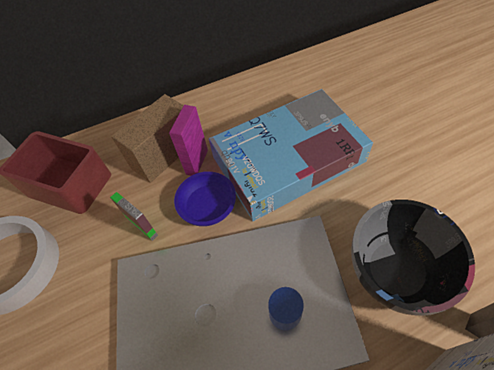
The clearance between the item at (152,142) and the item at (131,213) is 4.2 cm.
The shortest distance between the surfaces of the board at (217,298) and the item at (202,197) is 1.4 cm.
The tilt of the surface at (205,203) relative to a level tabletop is 0°.
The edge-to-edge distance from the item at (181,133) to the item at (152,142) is 0.9 cm.
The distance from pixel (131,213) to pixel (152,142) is 8.4 cm.
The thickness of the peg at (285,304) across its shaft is 3.0 cm.
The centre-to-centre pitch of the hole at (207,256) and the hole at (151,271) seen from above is 5.4 cm.
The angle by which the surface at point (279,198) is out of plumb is 0°.
